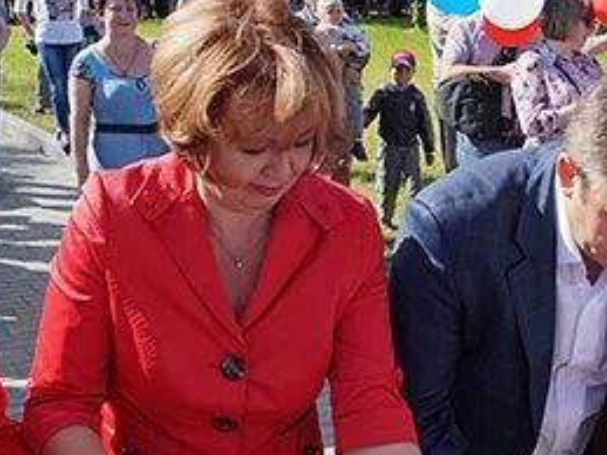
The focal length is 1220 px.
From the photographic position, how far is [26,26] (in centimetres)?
1449

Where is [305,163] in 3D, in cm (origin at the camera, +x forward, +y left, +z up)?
(195, -1, 10)

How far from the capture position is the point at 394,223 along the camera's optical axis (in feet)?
30.5

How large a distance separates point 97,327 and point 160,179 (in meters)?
0.27

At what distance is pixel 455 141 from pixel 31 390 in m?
6.22

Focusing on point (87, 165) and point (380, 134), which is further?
point (380, 134)

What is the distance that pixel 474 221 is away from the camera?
219 centimetres

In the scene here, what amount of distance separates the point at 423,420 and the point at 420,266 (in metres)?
0.28

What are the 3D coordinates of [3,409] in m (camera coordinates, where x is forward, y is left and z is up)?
(2.10, 0.50, -0.31)

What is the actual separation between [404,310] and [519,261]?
0.23 meters

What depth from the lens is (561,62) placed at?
6929 mm

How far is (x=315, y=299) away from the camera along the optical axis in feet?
6.70

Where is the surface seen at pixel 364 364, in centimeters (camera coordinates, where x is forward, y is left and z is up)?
(207, -10, -23)

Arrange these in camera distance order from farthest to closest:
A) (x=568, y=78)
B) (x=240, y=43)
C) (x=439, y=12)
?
(x=439, y=12) > (x=568, y=78) > (x=240, y=43)

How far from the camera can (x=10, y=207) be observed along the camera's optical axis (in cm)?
1091

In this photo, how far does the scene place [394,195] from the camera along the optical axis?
9467mm

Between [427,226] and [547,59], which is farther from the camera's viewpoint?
[547,59]

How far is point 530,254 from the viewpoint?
2.18 m

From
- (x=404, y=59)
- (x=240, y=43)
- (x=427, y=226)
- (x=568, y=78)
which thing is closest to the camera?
(x=240, y=43)

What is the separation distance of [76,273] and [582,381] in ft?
3.20

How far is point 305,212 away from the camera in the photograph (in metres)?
2.09

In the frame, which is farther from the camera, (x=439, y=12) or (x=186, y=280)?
(x=439, y=12)

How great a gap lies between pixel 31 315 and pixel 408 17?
29041 mm
